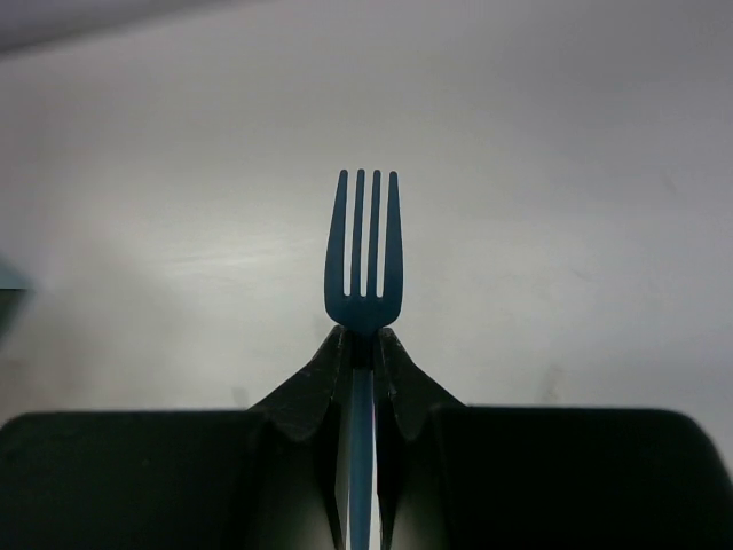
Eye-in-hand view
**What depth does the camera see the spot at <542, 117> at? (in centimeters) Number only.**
32.2

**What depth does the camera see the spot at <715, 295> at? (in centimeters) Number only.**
29.3

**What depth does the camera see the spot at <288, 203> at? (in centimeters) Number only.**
34.8

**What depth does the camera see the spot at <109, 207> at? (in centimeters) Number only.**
37.4

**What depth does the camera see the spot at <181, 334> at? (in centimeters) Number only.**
35.5

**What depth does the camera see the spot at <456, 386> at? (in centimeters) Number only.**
31.7

